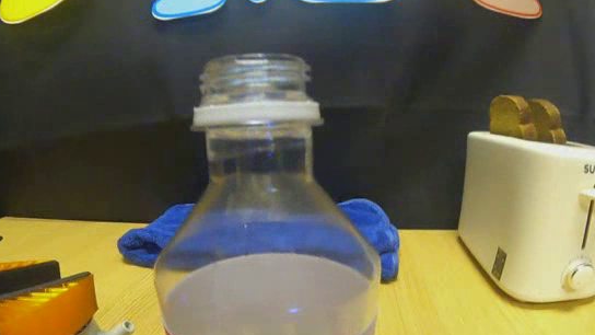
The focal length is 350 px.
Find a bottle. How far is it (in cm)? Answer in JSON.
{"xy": [267, 268], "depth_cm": 7.9}
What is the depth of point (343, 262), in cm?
8.5
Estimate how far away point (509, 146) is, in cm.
27.5
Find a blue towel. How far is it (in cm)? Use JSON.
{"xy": [238, 235], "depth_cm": 8.3}
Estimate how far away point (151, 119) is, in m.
0.510
